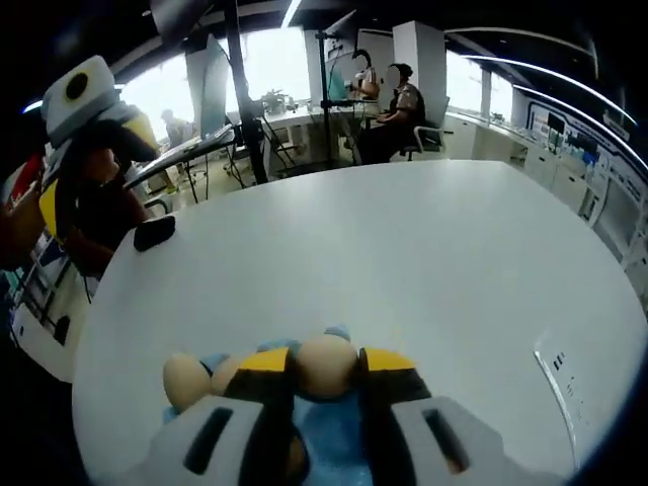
[request] Give me the difference in range between pixel column 400, row 87 and pixel column 338, row 67, the first being farther. [m]
[reply] 0.25
[request] Hey, which is nearer the camera, pixel column 310, row 83 or pixel column 427, row 276?
[reply] pixel column 427, row 276
[request] Which is at a greater distance from the camera, pixel column 240, row 85 or pixel column 370, row 291?
[reply] pixel column 240, row 85
